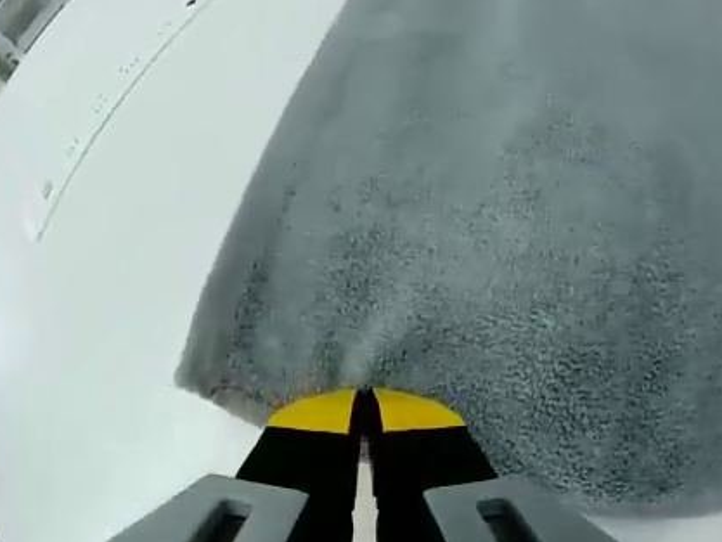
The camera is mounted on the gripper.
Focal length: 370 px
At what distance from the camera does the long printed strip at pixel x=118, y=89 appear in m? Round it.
0.22
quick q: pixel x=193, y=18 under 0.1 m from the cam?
No
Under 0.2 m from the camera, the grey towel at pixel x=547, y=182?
Yes
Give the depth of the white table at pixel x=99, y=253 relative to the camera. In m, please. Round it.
0.18
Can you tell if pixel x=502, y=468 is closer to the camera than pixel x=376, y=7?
Yes
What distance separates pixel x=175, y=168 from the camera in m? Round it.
0.18
